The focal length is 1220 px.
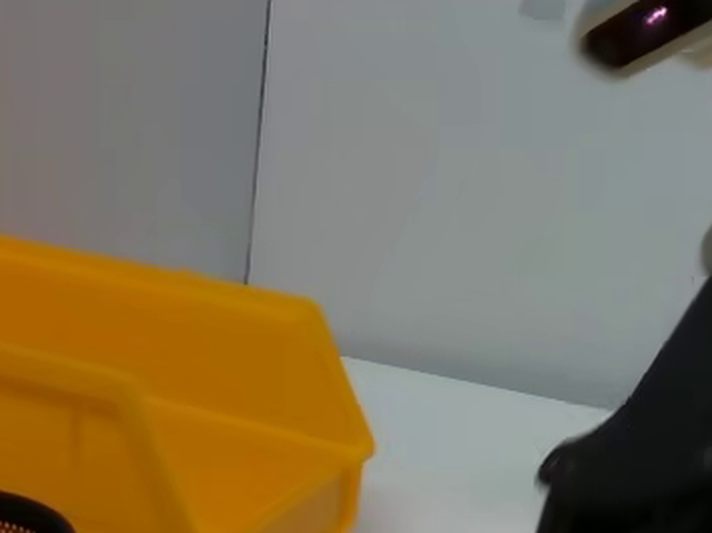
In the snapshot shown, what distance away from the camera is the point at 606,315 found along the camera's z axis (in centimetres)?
84.2

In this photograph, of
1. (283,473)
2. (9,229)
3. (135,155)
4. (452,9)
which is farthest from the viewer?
(452,9)

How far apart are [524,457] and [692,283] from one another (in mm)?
195

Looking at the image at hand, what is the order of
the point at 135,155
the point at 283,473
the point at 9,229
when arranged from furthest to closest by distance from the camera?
the point at 135,155 > the point at 9,229 > the point at 283,473

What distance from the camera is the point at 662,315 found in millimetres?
829

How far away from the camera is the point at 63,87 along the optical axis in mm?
666

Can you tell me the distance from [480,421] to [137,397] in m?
0.386

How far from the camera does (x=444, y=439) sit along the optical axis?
734 mm

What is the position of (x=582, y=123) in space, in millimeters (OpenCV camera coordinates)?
(155, -98, 826)

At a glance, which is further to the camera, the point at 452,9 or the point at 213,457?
the point at 452,9

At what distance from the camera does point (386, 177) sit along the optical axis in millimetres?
875

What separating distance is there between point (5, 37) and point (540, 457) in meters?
0.374

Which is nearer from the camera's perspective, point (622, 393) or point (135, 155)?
point (135, 155)

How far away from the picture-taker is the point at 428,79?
0.853 meters

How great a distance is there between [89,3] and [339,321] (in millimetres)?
321

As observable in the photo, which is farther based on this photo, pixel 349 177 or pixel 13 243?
pixel 349 177

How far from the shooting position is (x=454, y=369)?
88.0cm

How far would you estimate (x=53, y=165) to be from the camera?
67.1 centimetres

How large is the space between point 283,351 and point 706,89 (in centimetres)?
39.8

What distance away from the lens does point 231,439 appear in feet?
1.828

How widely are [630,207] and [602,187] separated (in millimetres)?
23

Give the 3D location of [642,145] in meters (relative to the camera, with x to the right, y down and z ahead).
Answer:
(0.194, -0.082, 0.816)

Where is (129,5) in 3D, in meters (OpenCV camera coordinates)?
(-0.130, -0.151, 0.714)
